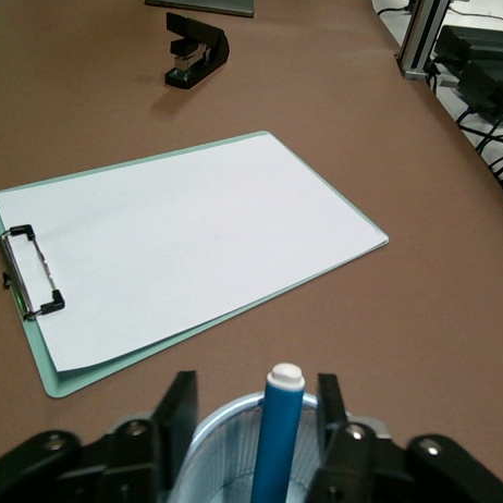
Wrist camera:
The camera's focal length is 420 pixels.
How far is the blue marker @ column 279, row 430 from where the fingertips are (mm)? 15 mm
